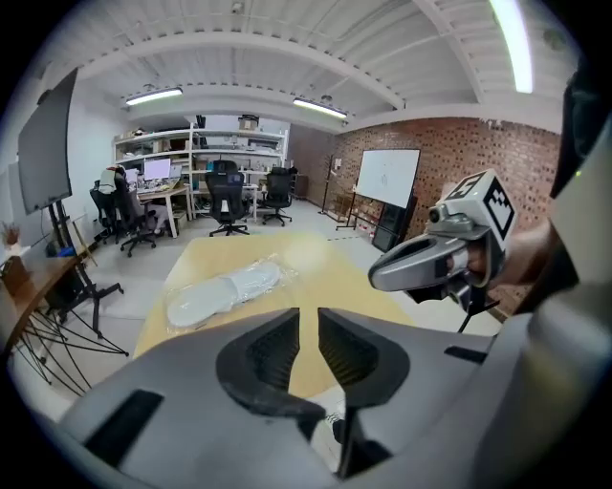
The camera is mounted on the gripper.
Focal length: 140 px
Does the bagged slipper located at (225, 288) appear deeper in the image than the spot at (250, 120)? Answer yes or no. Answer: No.
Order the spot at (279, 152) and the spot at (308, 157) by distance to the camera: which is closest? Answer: spot at (279, 152)
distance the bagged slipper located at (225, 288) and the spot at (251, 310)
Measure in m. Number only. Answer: 0.08
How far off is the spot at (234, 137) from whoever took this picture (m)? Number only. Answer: 2.56
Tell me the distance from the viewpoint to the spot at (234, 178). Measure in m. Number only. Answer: 1.60
